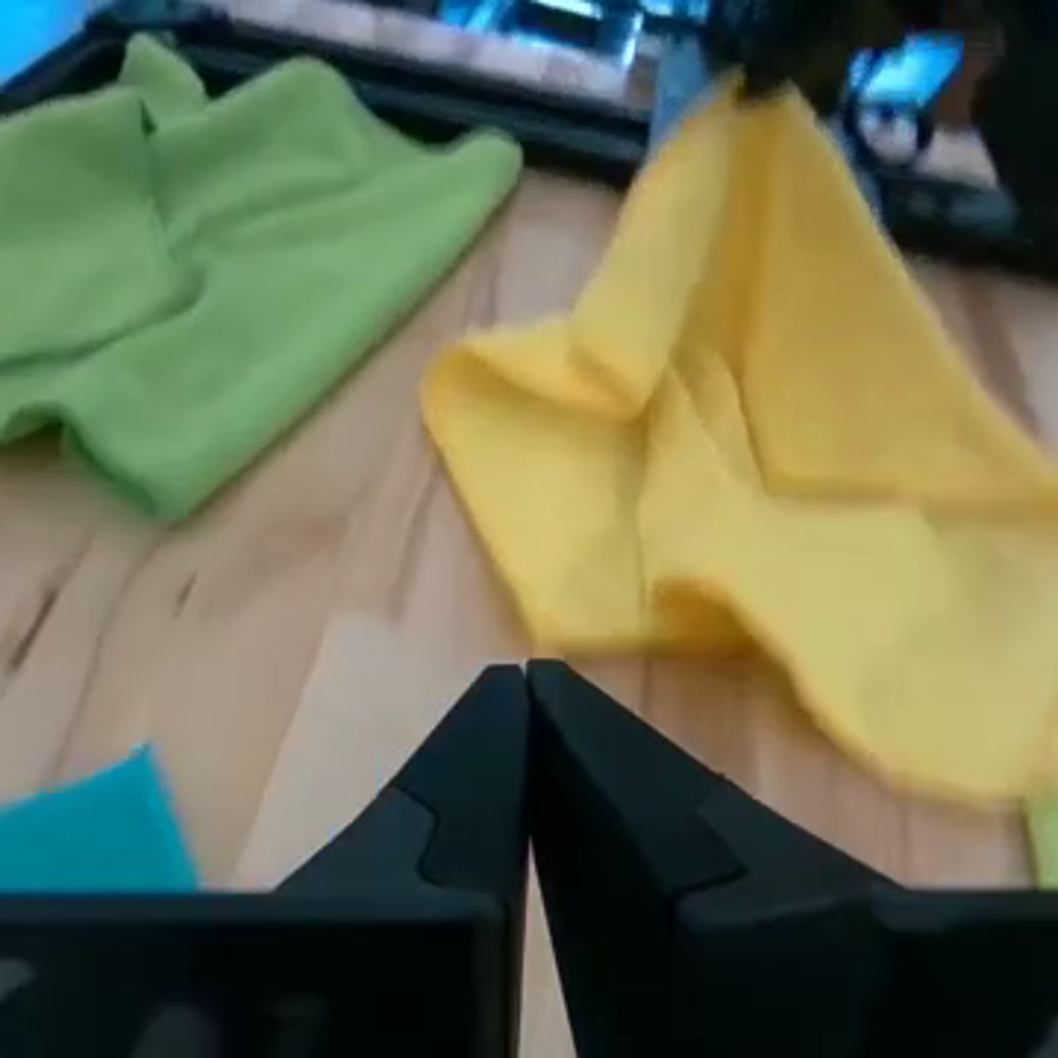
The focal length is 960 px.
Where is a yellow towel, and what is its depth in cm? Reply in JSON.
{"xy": [753, 483], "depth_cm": 35.2}
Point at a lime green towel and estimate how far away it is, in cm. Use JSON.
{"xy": [166, 248], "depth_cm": 39.6}
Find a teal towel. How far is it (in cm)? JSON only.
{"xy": [86, 839], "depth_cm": 22.9}
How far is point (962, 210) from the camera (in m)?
0.505
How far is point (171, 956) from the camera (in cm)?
3.6
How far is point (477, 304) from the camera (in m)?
0.419
